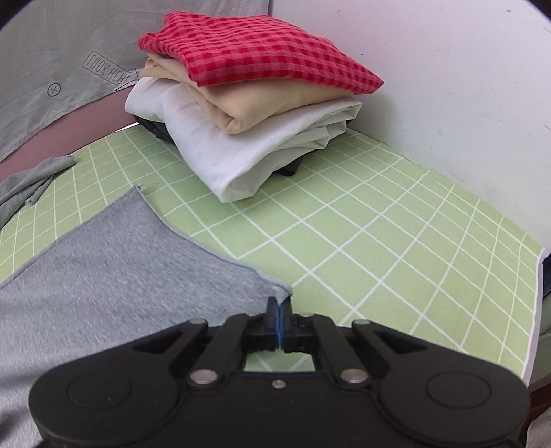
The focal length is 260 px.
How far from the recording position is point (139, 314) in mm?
160

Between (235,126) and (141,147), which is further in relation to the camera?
(141,147)

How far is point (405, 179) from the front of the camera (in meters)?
0.314

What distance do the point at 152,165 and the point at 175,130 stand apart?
100mm

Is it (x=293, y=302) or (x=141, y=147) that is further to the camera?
(x=141, y=147)

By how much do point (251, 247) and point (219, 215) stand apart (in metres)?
0.052

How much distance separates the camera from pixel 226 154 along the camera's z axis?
0.213 m

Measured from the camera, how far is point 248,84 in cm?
19.5

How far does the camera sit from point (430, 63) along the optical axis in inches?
9.69

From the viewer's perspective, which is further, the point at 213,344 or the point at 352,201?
the point at 352,201

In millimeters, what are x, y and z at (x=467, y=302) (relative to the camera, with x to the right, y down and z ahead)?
(171, 57, 185)

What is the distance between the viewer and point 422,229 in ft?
0.812

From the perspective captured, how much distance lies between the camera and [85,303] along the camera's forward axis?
0.160m

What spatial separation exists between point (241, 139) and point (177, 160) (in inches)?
5.59

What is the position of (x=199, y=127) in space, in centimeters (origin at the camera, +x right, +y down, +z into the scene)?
(-7.8, -10.7, 22.0)

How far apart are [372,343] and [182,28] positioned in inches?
12.71

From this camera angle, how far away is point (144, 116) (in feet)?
0.950
